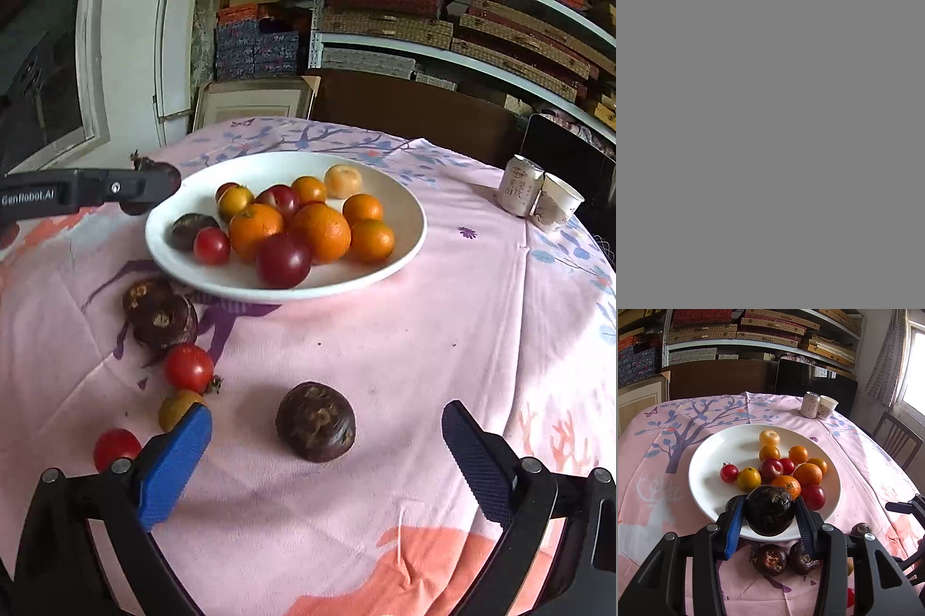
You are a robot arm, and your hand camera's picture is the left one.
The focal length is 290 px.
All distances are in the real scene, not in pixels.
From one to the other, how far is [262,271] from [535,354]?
21.9 centimetres

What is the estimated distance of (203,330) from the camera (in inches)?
7.51

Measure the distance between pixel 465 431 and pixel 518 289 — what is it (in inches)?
8.65

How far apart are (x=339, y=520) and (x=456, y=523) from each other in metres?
0.064

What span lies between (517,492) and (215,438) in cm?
14.2

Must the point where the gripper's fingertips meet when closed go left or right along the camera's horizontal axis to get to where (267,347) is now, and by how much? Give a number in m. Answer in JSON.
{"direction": "left", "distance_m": 0.036}

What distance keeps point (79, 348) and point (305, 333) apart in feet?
0.590

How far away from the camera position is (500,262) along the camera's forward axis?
10.26 inches

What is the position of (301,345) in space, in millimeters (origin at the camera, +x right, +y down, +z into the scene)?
(-4, 24, 184)

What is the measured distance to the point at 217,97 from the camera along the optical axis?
112.0 cm

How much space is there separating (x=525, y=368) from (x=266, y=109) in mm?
1359

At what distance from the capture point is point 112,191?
121 millimetres

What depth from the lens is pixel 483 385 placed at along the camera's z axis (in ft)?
0.540

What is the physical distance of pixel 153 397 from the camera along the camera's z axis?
156mm

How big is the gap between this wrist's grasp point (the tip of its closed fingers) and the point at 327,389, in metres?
0.016

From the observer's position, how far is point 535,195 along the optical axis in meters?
0.317

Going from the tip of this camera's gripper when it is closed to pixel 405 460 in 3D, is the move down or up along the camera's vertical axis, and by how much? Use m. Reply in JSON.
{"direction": "down", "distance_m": 0.038}

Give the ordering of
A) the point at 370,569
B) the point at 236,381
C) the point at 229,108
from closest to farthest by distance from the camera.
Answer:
the point at 370,569, the point at 236,381, the point at 229,108

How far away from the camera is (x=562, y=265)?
10.41 inches

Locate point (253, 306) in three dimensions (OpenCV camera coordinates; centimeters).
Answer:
(-3.9, -0.1, 20.6)

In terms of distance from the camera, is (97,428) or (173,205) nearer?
(97,428)

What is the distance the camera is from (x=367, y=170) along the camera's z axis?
1.010ft

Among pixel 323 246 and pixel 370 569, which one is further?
pixel 323 246

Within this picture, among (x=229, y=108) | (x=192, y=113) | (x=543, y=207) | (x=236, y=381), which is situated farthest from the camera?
(x=192, y=113)

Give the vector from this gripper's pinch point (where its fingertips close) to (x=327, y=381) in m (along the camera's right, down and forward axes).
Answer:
(0.001, 0.000, 0.042)

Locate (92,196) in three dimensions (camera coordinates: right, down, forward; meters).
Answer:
(-0.112, -0.059, 0.112)
